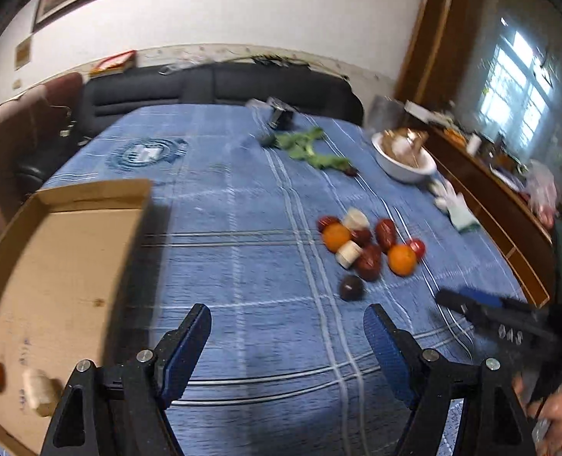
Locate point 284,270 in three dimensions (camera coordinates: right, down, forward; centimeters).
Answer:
(0.3, 4.0, 22.6)

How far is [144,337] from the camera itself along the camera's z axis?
5.78 inches

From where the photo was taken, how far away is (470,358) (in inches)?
6.46

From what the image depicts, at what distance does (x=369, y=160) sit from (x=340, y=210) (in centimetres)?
22.4

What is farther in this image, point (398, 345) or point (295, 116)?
point (295, 116)

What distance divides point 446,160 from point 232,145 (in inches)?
32.68

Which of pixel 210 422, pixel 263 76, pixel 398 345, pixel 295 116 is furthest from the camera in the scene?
pixel 263 76

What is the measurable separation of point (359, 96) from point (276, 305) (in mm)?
1629

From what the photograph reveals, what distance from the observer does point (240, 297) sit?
19.4 cm

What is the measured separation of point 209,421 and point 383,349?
0.400ft

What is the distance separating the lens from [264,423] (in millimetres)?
117

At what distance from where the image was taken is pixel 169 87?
104.8 cm

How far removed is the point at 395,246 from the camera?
246mm

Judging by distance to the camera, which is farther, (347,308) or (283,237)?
(283,237)

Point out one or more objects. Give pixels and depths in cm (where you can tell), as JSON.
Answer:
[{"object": "black sofa", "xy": [212, 88], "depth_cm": 109.9}, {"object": "cardboard tray", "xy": [58, 261]}]

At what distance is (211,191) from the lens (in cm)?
29.8

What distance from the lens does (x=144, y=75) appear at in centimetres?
99.2

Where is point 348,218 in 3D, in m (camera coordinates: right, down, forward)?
(0.082, -0.012, 0.279)
